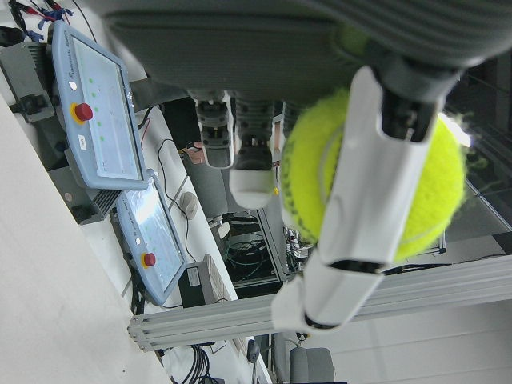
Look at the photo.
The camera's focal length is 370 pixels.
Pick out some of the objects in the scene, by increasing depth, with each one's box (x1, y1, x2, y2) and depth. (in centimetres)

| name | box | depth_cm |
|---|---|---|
| aluminum profile beam | [128, 255, 512, 351] | 54.0 |
| blue tablet control panel | [51, 22, 147, 190] | 68.9 |
| blue tablet control panel | [117, 170, 186, 305] | 89.4 |
| black computer mouse | [246, 339, 260, 363] | 155.3 |

